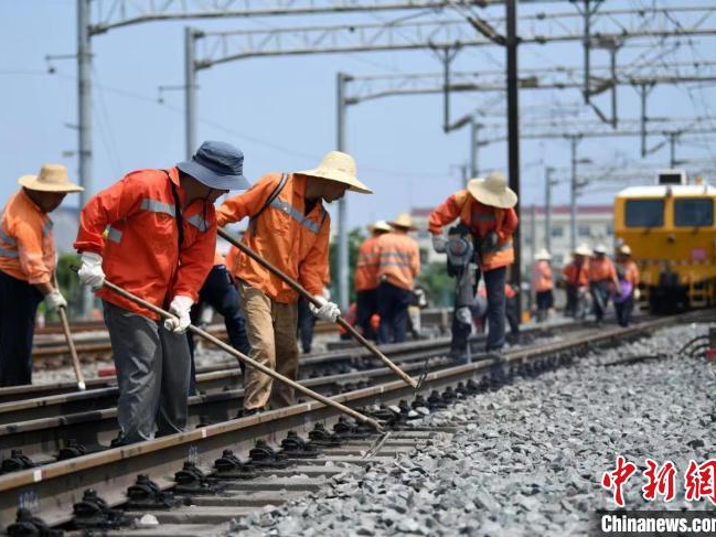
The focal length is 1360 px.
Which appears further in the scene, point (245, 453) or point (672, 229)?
point (672, 229)

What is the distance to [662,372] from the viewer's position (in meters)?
13.1

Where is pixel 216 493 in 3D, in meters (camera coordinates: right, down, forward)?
(-0.65, 1.04, 6.28)

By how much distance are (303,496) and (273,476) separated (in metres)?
0.73

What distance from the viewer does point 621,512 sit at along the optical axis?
5.43 metres

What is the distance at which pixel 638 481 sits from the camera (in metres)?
6.09

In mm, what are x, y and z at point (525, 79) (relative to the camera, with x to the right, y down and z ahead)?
(4639, -5218, 37599)

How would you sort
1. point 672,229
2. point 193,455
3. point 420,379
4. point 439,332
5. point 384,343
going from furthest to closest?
point 672,229
point 439,332
point 384,343
point 420,379
point 193,455

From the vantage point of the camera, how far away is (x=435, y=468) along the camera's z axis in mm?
6739

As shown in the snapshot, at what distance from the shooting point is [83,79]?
26.4 m

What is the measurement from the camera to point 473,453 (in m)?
7.21

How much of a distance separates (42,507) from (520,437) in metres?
3.19

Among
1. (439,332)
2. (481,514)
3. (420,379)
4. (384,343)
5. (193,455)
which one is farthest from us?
(439,332)

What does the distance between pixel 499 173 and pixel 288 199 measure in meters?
4.84

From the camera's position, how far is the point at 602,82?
3701 cm

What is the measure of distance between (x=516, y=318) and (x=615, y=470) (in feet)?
47.5

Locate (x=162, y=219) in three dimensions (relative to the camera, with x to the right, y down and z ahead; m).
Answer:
(-1.00, -0.25, 6.95)

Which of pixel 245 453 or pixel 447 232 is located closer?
pixel 245 453

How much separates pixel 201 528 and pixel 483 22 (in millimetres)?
20999

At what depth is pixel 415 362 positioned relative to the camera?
14430 millimetres

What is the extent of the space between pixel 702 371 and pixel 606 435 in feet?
17.2

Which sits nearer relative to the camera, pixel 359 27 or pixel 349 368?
pixel 349 368

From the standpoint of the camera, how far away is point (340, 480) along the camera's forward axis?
6414 mm
